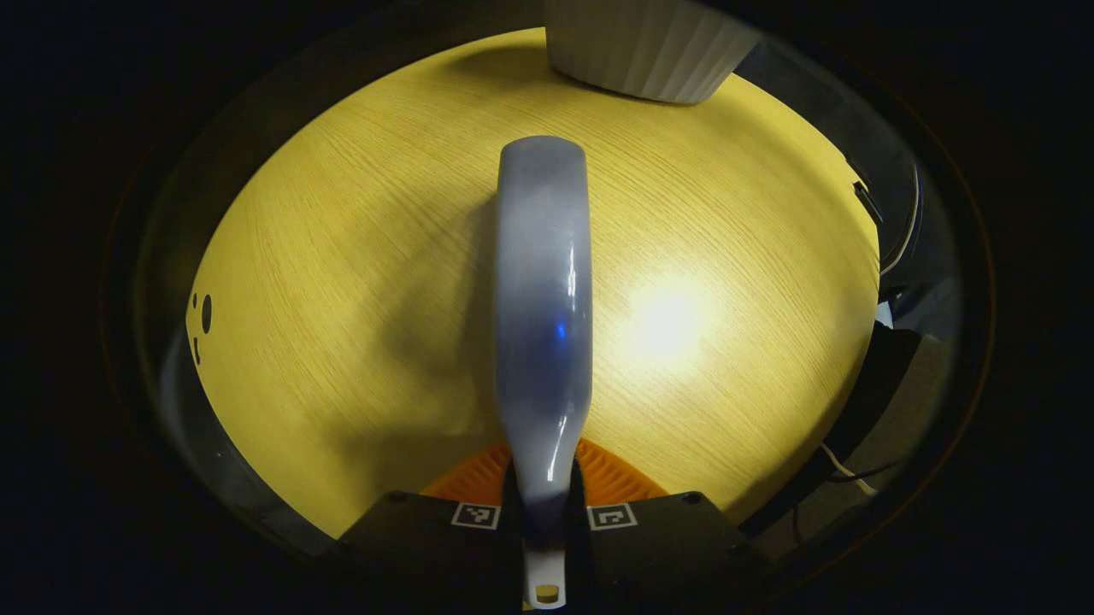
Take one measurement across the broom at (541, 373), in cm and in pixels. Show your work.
Real size ≈ 3.5 cm
Opposite edges: (496, 373), (591, 373)
Size in pixels = 591 − 496 = 95 px
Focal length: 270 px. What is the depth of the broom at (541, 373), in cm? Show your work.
Depth = focal length × real size ÷ size in pixels = 270 × 3.5 ÷ 95 = 9.9 cm
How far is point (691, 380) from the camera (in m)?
0.154
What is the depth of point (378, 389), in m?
0.147
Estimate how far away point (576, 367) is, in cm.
9.4
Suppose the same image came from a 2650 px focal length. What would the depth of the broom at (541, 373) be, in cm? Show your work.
Depth = focal length × real size ÷ size in pixels = 2650 × 3.5 ÷ 95 = 97.6 cm
